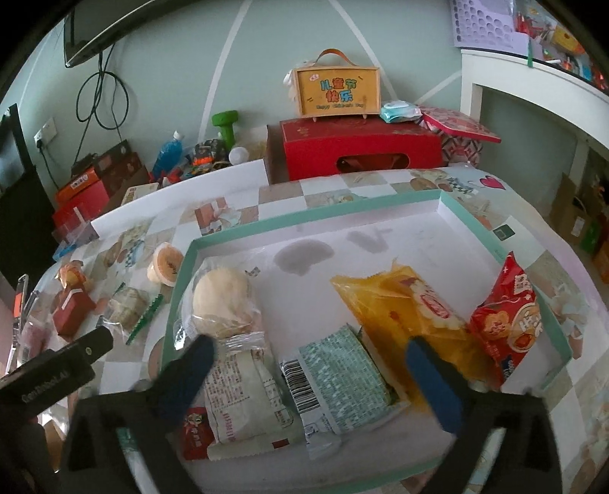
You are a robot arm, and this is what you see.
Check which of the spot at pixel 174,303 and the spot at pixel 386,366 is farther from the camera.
The spot at pixel 174,303, I'd say.
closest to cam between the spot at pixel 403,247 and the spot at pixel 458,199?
The spot at pixel 403,247 is in front.
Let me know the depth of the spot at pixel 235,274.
Around 0.167 m.
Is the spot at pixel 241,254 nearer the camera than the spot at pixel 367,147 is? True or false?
True
